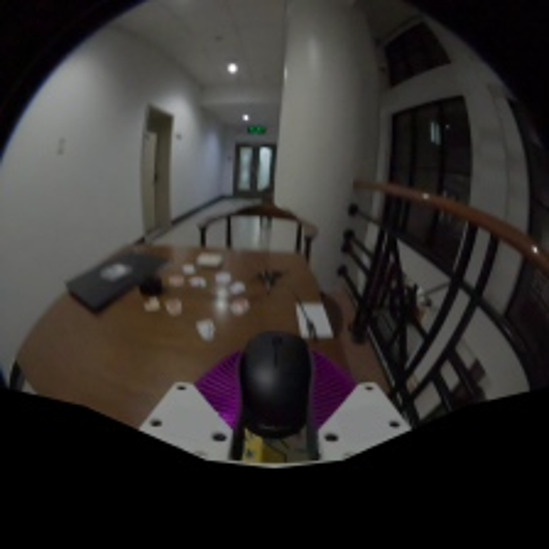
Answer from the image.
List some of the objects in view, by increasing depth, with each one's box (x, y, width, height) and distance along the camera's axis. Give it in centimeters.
- small white object: [140, 382, 93, 79]; 7.1 cm
- small white object: [319, 382, 90, 79]; 7.1 cm
- small white object: [196, 319, 20, 22]; 36.8 cm
- small white object: [145, 297, 17, 14]; 40.7 cm
- small white object: [164, 299, 17, 17]; 41.1 cm
- black laptop: [66, 252, 103, 59]; 41.8 cm
- small black object: [140, 274, 24, 23]; 42.8 cm
- white notepad: [297, 301, 36, 37]; 43.5 cm
- small white object: [230, 299, 20, 17]; 43.9 cm
- small white object: [230, 282, 15, 12]; 50.9 cm
- small white object: [169, 274, 15, 13]; 50.9 cm
- small white object: [216, 272, 17, 12]; 54.8 cm
- small white object: [196, 252, 27, 15]; 60.5 cm
- wooden chair: [199, 203, 120, 57]; 107.5 cm

